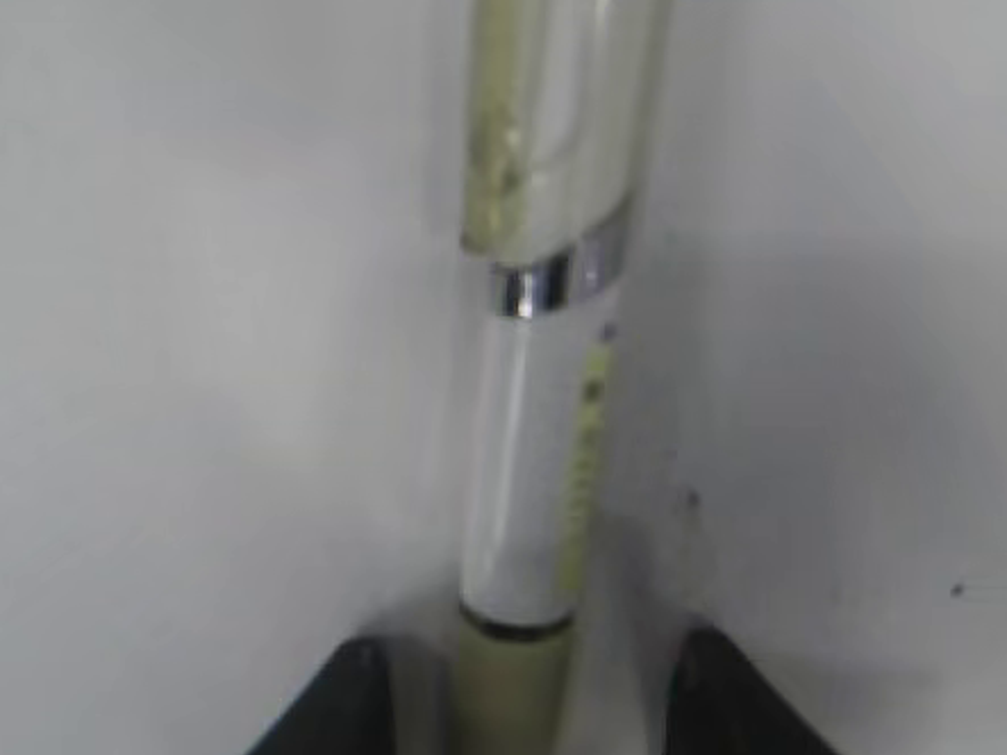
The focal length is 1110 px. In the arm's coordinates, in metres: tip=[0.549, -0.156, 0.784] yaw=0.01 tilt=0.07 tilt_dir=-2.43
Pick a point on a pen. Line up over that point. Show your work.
Pen: pixel (569, 14)
Spot straight below the gripper: (524, 669)
Error right in the image ≈ 0.004 m
Error up in the image ≈ 0.067 m
Image right, in the arm's axes = (cos(yaw), sin(yaw)) = (cos(0.01), sin(0.01)) = (1.000, 0.010)
Image up, in the arm's axes = (-sin(yaw), cos(yaw)) = (-0.010, 1.000)
Move = error right * image right + error up * image up = 0.004 * (1.000, 0.010) + 0.067 * (-0.010, 1.000) = (0.003, 0.067) m
Goal = tip + move = (0.549, -0.156) + (0.003, 0.067) = (0.552, -0.089) m
Distance to move = sqrt(0.003^2 + 0.067^2) = 0.067 m
Lined up to begin with (within 0.02 m)? 0.067 >= 0.02, so no
